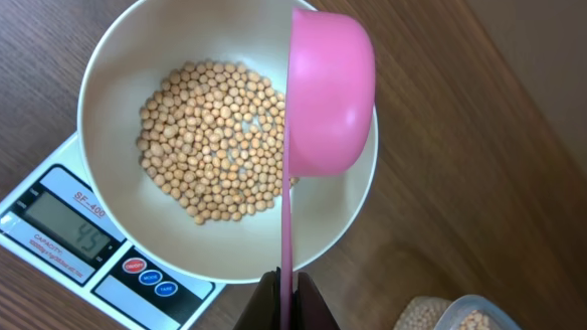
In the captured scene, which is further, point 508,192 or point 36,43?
point 508,192

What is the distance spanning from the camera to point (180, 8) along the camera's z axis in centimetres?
17.9

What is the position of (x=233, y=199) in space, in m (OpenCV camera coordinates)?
(-0.042, 0.024, 0.227)

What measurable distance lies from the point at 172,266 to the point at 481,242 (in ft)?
1.238

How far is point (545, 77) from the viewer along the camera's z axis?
41.9 centimetres

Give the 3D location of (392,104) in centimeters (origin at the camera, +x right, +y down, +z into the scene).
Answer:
(10.6, -6.5, 35.0)

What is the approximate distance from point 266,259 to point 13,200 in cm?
16.6

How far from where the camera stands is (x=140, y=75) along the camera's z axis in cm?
19.5

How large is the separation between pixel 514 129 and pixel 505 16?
0.141 meters

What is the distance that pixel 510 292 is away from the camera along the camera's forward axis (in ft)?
1.361

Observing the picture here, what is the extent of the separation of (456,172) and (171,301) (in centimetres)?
33.2

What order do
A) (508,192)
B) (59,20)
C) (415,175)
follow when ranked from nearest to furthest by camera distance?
(59,20), (415,175), (508,192)

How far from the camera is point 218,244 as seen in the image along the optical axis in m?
0.206

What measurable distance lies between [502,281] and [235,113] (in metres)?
0.397

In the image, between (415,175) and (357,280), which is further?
(415,175)

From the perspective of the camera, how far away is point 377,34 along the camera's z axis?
0.346 m

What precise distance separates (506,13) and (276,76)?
32.8 cm

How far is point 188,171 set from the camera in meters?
0.215

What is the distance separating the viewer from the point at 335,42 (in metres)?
0.117

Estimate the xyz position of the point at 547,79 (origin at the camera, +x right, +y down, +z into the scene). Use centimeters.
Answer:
(32.4, -10.8, 41.9)

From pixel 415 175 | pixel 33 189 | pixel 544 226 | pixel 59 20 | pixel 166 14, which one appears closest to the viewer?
pixel 166 14

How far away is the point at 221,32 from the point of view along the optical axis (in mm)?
212

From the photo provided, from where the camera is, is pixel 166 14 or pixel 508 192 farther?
pixel 508 192
